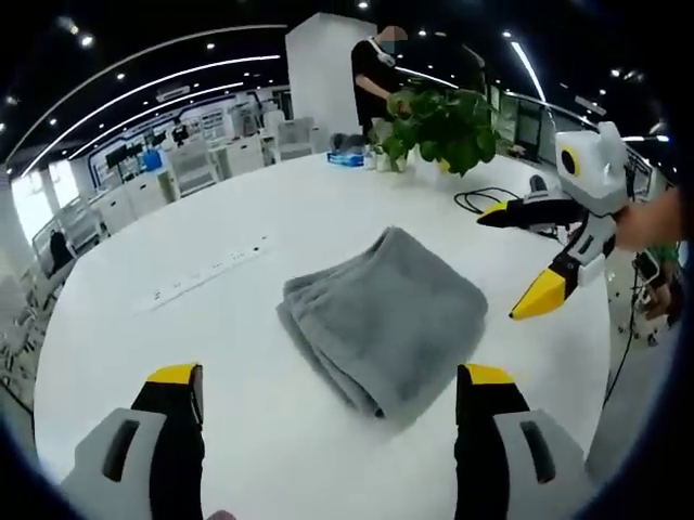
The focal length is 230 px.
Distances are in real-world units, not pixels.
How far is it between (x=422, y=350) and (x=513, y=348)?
130mm

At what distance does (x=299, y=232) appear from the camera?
42.8 cm

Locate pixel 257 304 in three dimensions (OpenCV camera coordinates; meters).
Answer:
(-0.107, 0.055, 0.287)

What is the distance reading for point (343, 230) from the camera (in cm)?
42.4

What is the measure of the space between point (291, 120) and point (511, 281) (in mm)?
2752

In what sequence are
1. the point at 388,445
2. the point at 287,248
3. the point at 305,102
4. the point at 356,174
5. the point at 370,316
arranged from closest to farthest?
the point at 388,445 < the point at 370,316 < the point at 287,248 < the point at 356,174 < the point at 305,102

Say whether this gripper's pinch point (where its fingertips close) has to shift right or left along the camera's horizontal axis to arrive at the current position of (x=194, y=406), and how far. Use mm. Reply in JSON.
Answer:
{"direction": "left", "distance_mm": 55}

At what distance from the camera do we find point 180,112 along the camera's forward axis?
152.43 inches

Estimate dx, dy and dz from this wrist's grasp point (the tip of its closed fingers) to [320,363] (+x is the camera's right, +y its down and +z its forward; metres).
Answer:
(-0.016, 0.051, 0.093)

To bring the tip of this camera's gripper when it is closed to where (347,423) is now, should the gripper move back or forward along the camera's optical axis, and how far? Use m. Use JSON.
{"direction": "forward", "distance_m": 0.042}

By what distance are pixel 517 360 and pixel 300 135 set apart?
285.8cm

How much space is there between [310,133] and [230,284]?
8.781 feet

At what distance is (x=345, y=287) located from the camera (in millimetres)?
255

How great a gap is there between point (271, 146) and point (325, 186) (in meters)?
2.20

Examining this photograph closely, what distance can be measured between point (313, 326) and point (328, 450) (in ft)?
0.40

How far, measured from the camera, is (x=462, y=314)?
21.9 centimetres

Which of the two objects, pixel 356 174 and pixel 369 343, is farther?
pixel 356 174

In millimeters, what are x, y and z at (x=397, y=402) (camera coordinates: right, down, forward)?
(49, 117, 164)

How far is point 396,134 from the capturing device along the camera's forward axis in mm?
543

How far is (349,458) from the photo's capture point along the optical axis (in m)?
0.14

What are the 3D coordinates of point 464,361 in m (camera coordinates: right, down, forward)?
(0.134, 0.104, 0.202)

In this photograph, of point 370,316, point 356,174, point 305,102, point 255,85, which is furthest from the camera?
point 255,85

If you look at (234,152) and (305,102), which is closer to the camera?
(234,152)

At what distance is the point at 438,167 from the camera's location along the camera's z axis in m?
0.56

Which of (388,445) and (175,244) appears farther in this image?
(175,244)

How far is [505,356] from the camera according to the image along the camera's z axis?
0.637ft

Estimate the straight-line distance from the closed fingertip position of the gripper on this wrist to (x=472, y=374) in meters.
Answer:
0.08
